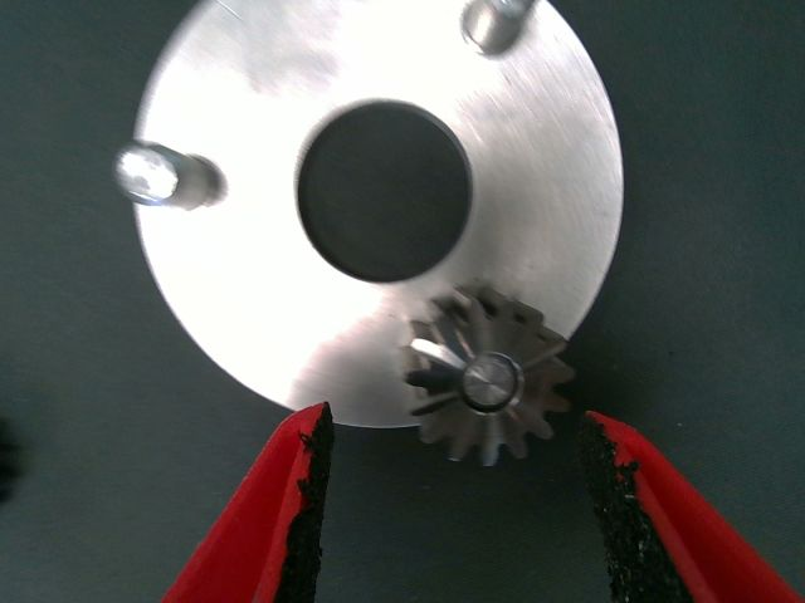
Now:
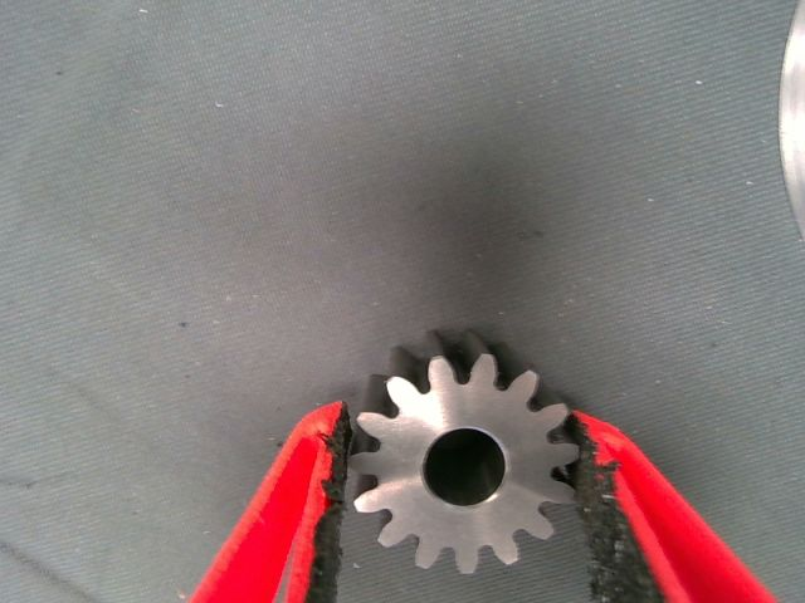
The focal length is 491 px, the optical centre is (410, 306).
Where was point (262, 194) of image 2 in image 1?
out of view
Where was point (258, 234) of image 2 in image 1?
out of view
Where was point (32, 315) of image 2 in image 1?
out of view
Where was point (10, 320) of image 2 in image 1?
out of view
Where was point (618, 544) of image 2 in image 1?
on the gripper
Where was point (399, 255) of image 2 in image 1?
out of view
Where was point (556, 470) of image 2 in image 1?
on the gripper
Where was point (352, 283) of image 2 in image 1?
out of view
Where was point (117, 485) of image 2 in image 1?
out of view
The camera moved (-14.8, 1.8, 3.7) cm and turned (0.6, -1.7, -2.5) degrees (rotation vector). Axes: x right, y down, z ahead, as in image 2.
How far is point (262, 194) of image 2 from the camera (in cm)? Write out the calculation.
Same point in image 1: out of view, so can't triangulate
Depth by eye: about 10.4 cm
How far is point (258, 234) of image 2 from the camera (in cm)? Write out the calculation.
Same point in image 1: out of view, so can't triangulate
Depth by eye: about 10.5 cm
